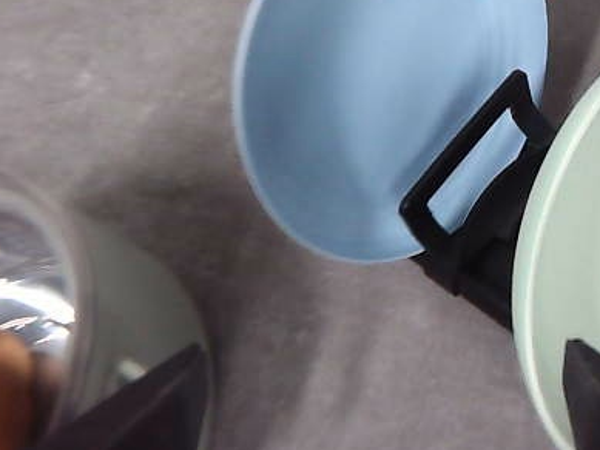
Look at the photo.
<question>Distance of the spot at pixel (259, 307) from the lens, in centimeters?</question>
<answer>Its depth is about 45.5cm.</answer>
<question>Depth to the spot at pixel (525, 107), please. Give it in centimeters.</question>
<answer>Estimated at 38.5cm.</answer>
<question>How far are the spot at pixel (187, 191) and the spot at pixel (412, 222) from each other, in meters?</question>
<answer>Somewhere around 0.205m.</answer>
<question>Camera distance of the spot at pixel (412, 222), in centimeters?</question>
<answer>It's 37.2cm away.</answer>
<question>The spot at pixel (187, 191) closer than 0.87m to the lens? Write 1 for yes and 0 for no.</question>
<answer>1</answer>
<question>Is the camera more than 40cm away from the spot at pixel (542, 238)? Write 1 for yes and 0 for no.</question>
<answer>0</answer>
